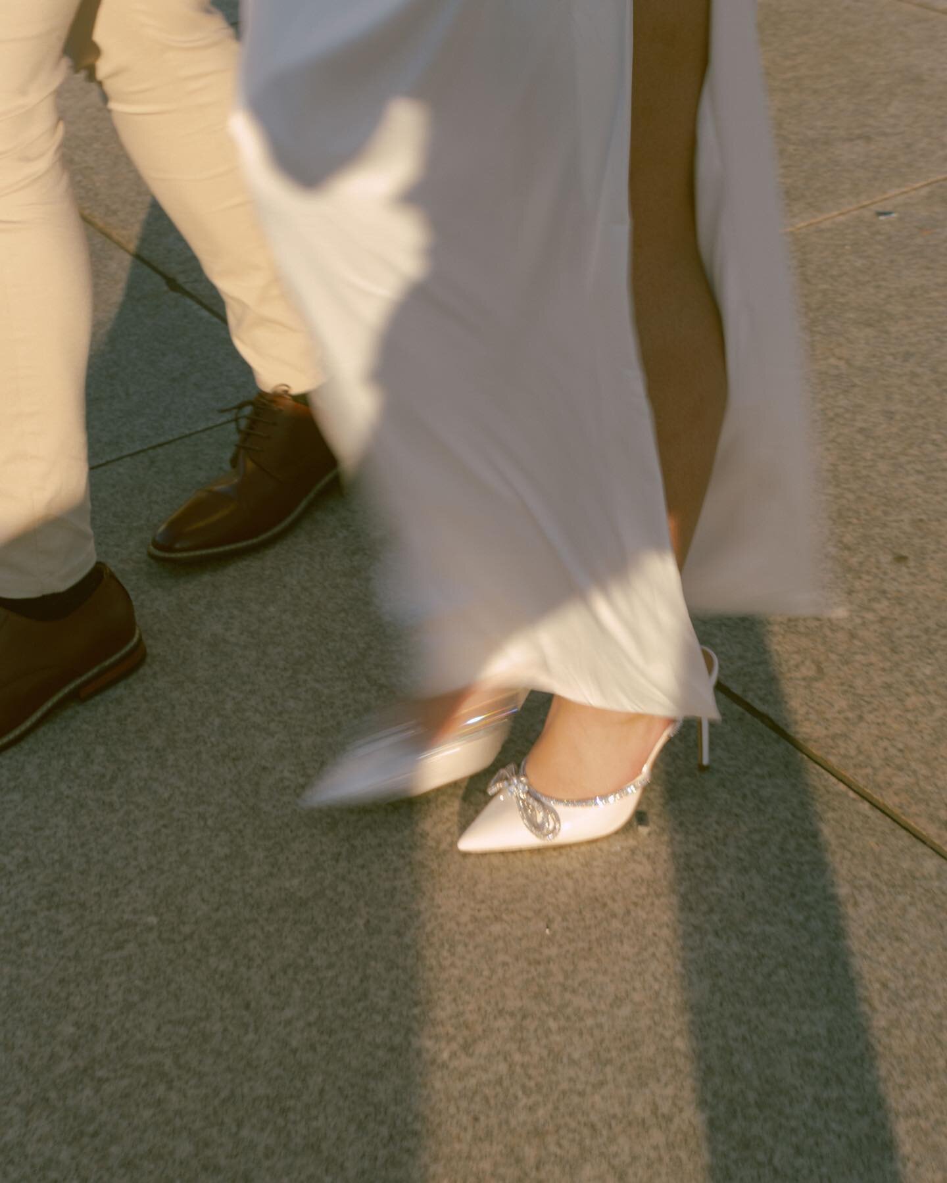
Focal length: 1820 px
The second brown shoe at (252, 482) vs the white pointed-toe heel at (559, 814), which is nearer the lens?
the white pointed-toe heel
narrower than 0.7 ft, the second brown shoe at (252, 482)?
yes
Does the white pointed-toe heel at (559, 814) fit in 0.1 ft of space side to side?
no
